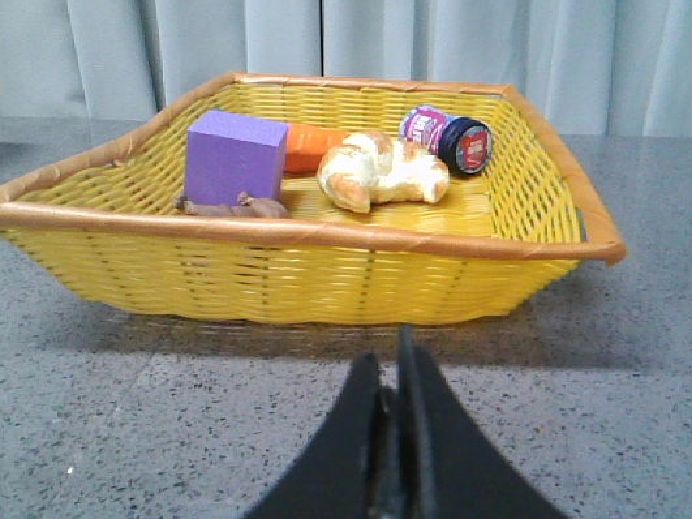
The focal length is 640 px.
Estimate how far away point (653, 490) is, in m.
0.234
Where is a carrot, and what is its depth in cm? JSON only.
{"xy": [309, 141], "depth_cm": 53.2}
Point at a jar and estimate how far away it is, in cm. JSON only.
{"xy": [456, 140], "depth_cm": 52.4}
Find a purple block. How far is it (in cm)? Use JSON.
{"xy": [233, 150], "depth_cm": 42.5}
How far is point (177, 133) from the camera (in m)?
0.501
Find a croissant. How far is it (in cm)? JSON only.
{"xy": [373, 167], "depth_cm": 47.2}
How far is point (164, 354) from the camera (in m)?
0.308
